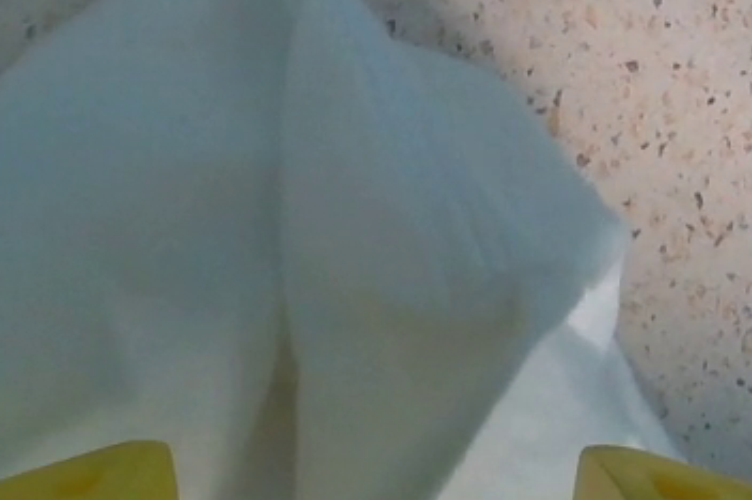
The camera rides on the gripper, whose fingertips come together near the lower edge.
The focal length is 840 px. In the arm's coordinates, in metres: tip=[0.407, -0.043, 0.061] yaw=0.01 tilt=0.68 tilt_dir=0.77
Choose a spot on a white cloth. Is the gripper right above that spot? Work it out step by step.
White cloth: at (251, 231)
Where the gripper would land: (233, 393)
Offset right in the picture: about 0.002 m
Offset up in the picture: about 0.026 m
Picture right, in the arm's axes = (cos(yaw), sin(yaw)) = (cos(0.01), sin(0.01)) = (1.000, 0.010)
Picture up, in the arm's axes = (-sin(yaw), cos(yaw)) = (-0.010, 1.000)
Move = offset right * picture right + offset up * picture up = 0.002 * (1.000, 0.010) + 0.026 * (-0.010, 1.000) = (0.002, 0.026) m
New position = tip + move = (0.407, -0.043) + (0.002, 0.026) = (0.409, -0.017) m
Distance to move = sqrt(0.002^2 + 0.026^2) = 0.026 m
Lined up (within 0.02 m)? 0.026 >= 0.02, so no
